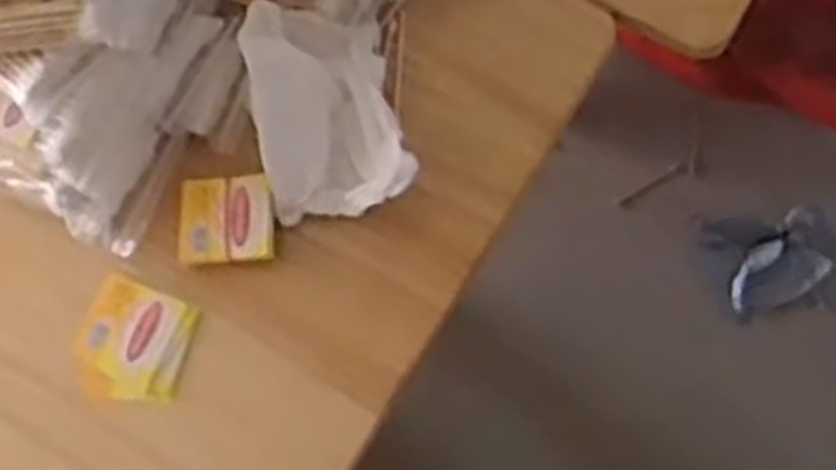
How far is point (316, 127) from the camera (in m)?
0.519
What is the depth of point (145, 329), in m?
0.528
